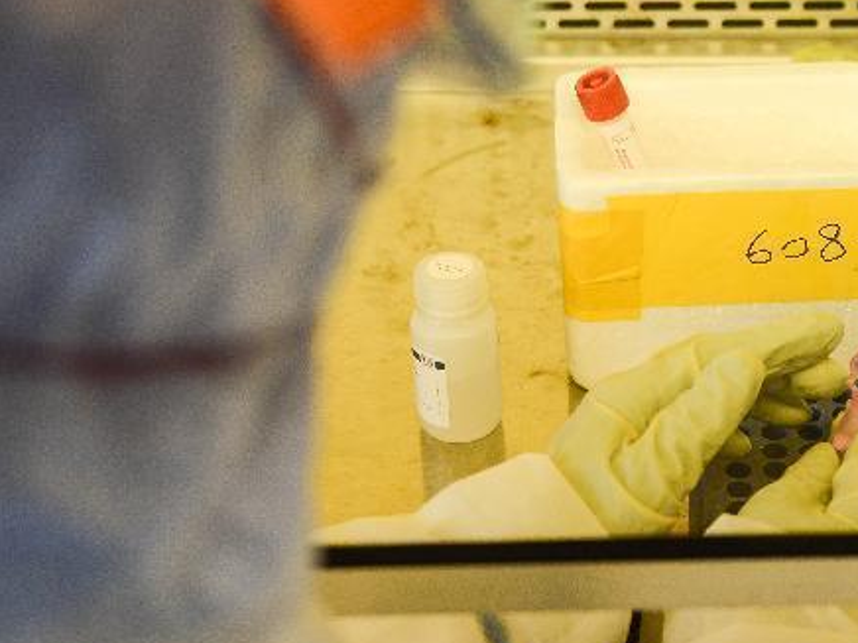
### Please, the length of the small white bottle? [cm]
10

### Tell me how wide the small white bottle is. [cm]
4

